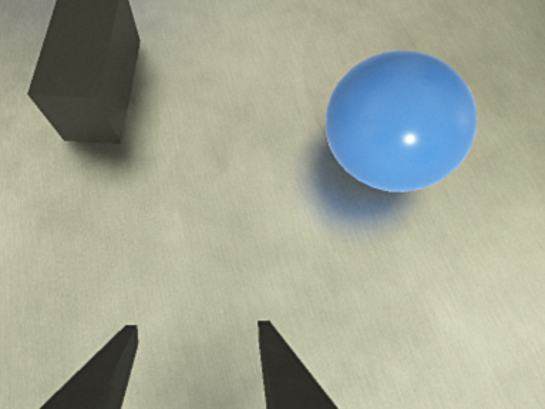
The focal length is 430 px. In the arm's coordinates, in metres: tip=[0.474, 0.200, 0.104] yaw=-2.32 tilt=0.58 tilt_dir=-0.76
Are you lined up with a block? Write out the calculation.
Block: at (87, 61)
Going straight down, the gripper lands at: (208, 338)
Gap right in the picture: about -0.050 m
Gap up in the picture: about 0.114 m
Picture right, in the arm's axes = (cos(yaw), sin(yaw)) = (cos(-2.32), sin(-2.32)) = (-0.681, -0.732)
Picture up, in the arm's axes = (-sin(yaw), cos(yaw)) = (0.732, -0.681)
Move = gap right * picture right + gap up * picture up = -0.050 * (-0.681, -0.732) + 0.114 * (0.732, -0.681) = (0.117, -0.041) m
Target = tip + move = (0.474, 0.200) + (0.117, -0.041) = (0.591, 0.159) m
Length of the move = sqrt(0.117^2 + (-0.041)^2) = 0.124 m
Lined up (within 0.02 m)? 0.124 >= 0.02, so no
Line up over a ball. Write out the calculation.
Ball: at (401, 120)
Going straight down, the gripper lands at: (208, 338)
Gap right in the picture: about 0.078 m
Gap up in the picture: about 0.072 m
Picture right, in the arm's axes = (cos(yaw), sin(yaw)) = (cos(-2.32), sin(-2.32)) = (-0.681, -0.732)
Picture up, in the arm's axes = (-sin(yaw), cos(yaw)) = (0.732, -0.681)
Move = gap right * picture right + gap up * picture up = 0.078 * (-0.681, -0.732) + 0.072 * (0.732, -0.681) = (0.000, -0.106) m
Target = tip + move = (0.474, 0.200) + (0.000, -0.106) = (0.474, 0.094) m
Length of the move = sqrt(0.000^2 + (-0.106)^2) = 0.106 m
Already lined up (within 0.02 m)? 0.106 >= 0.02, so no
